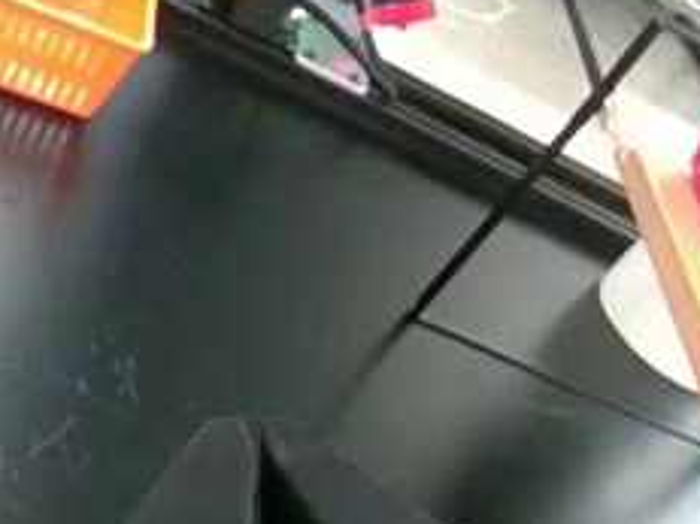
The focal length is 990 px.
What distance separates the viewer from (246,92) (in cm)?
58.9

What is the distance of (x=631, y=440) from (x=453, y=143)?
0.709 ft

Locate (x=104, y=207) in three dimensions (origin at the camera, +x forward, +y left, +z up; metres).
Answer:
(0.446, 0.113, 0.025)

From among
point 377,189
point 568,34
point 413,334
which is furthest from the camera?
point 568,34

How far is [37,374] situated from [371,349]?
0.557ft

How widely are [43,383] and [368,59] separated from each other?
35.6cm

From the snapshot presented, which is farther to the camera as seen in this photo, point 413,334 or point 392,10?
point 392,10

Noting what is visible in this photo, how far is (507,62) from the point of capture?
2975 mm

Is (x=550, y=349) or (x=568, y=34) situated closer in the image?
(x=550, y=349)

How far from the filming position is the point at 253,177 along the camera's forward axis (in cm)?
52.6

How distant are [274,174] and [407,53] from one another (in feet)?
0.61

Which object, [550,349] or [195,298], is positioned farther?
[550,349]

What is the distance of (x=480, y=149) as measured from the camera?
0.66 metres

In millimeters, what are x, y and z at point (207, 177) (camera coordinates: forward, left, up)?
(504, 74, 43)

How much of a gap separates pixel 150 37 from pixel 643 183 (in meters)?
0.23

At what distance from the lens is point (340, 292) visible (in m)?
0.49

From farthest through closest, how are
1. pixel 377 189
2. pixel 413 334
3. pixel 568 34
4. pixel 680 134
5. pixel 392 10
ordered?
pixel 568 34 > pixel 392 10 > pixel 377 189 > pixel 413 334 > pixel 680 134

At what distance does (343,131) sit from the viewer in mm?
613

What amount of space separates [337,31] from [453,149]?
0.10 m

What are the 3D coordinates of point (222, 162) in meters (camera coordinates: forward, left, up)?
(0.523, 0.068, 0.053)

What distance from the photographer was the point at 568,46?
336.4 cm

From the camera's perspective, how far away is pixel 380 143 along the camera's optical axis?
24.73 inches

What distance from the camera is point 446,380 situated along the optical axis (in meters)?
0.49
